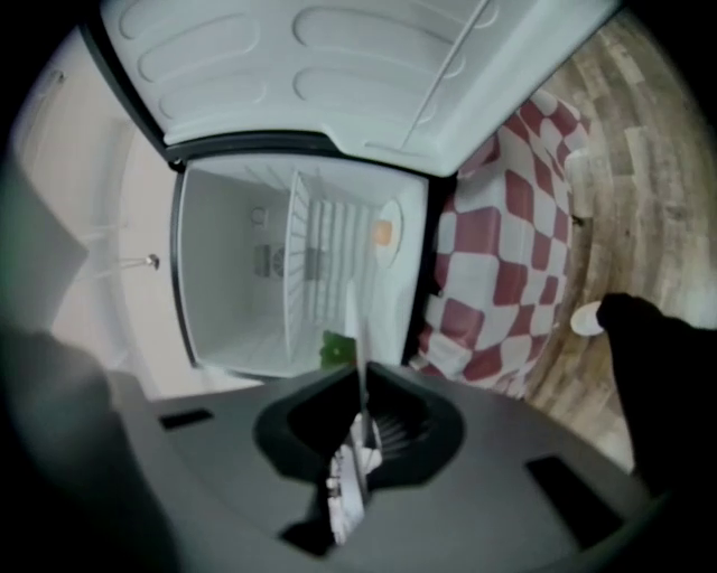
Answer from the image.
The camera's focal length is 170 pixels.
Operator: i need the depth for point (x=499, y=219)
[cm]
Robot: 17.4 cm.
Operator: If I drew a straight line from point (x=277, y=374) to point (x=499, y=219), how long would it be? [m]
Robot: 0.425 m.
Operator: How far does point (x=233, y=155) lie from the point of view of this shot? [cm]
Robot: 16.9 cm.
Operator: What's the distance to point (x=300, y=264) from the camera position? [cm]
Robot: 37.8 cm.
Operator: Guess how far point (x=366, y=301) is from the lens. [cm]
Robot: 48.4 cm.
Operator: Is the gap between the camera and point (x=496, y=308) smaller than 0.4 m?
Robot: Yes.
